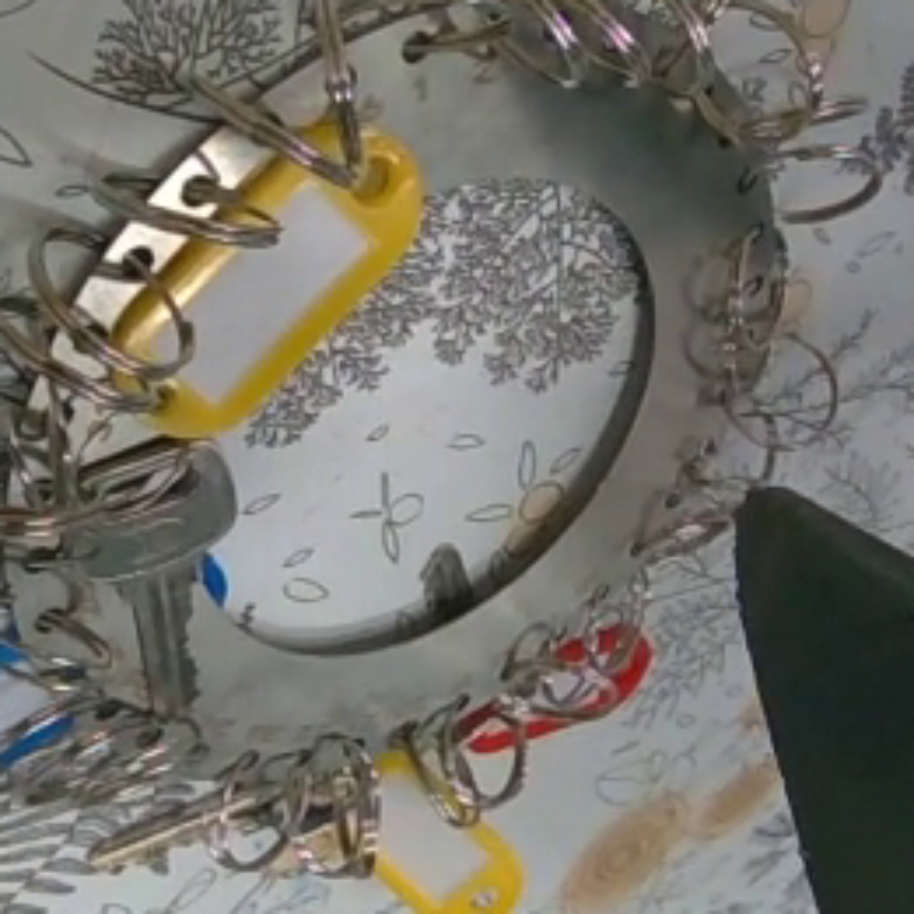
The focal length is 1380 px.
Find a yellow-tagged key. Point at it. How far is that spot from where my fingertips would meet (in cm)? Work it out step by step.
Where the fingertips would meet: at (348, 512), depth ≈ 14.9 cm
Yellow-tagged key: at (260, 306), depth ≈ 17.8 cm
Forward = object depth - fingertip depth = 17.8 - 14.9 = 2.9 cm
Right of the fingertips ≈ -1.2 cm
Down from the fingertips ≈ -2.3 cm
Total distance = sqrt(forward^2 + right^2 + down^2) = sqrt(2.9^2 + (-1.2)^2 + (-2.3)^2) = 3.9 cm
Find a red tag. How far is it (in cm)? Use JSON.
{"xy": [485, 733], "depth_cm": 27.4}
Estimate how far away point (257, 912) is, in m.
0.267
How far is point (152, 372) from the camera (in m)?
0.175
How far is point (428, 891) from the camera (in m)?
0.288
